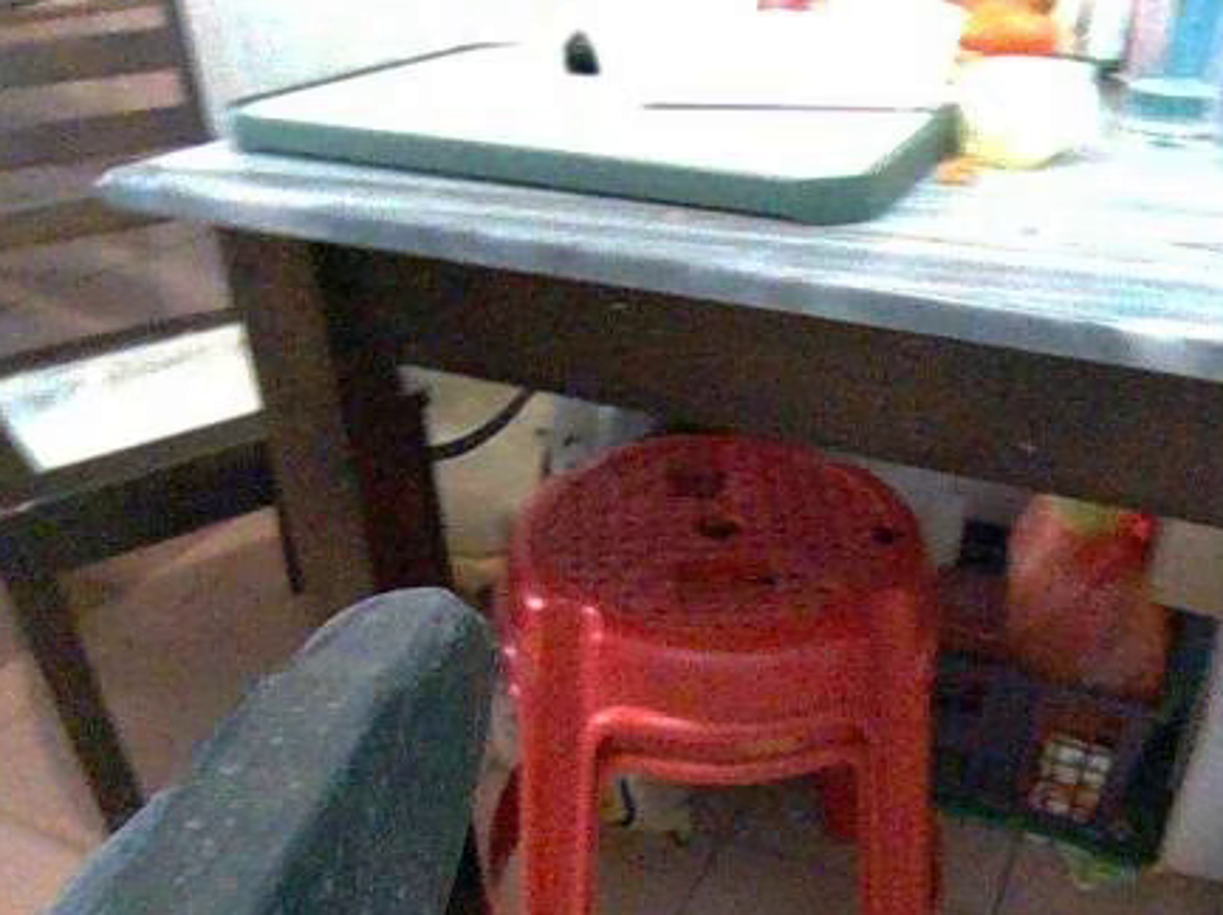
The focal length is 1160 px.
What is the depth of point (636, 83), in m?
0.644
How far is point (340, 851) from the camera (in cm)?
6.9
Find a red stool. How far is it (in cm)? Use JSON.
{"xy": [718, 602], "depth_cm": 73.6}
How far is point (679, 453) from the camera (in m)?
0.892
